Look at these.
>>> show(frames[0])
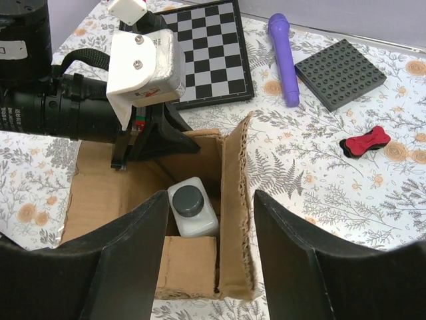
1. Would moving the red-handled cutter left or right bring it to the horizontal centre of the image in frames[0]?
Left.
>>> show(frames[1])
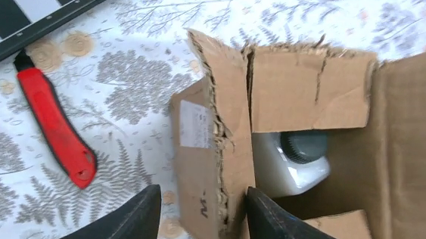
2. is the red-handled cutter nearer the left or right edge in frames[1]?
Left.
